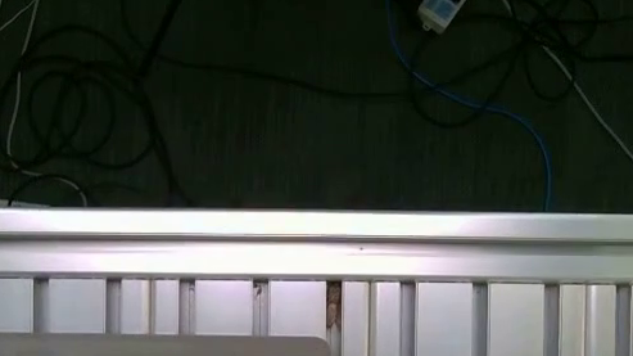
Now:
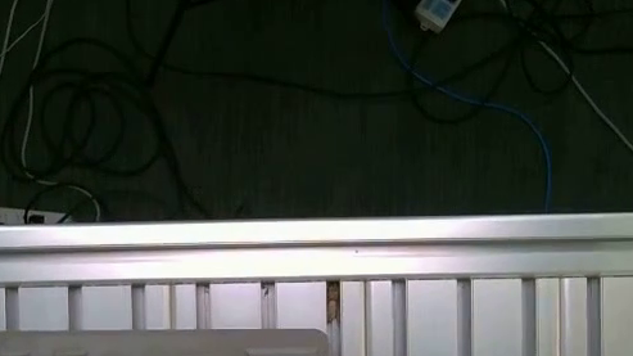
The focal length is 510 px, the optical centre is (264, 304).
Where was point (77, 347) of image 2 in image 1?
[45, 352]
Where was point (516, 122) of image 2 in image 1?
[517, 127]
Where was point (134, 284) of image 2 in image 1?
[109, 278]
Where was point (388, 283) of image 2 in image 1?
[396, 285]
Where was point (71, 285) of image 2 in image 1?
[37, 278]
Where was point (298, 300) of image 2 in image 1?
[294, 302]
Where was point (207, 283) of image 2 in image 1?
[192, 279]
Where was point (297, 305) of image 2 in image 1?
[292, 308]
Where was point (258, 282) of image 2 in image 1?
[250, 279]
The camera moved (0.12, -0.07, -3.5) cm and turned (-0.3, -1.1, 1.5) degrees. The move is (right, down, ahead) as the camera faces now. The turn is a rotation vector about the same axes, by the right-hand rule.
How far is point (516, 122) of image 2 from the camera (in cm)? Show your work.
Same point in image 1: (517, 127)
Lens distortion: small
Corrected for the turn = (517, 127) rotated by (0.3, 1.1, -1.5) degrees = (525, 115)
Shift in x = 525 − 516 = 9 px, too small to triangulate
Estimated depth ≈ 113.3 cm
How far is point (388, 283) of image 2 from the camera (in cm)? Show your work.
Same point in image 1: (396, 285)
Lens distortion: small
Corrected for the turn = (396, 285) rotated by (0.3, 1.1, -1.5) degrees = (406, 279)
Shift in x = 406 − 388 = 18 px
Pixels from centre = 406 − 264 = 142 px
Depth = (focal length × move right − pixels from centre × move ahead) ÷ shift = (510 × 0.12 − 142 × (-3.5)) ÷ 18 = (61.2 − (-497)) ÷ 18 = 558.2 ÷ 18 = 31.0 cm
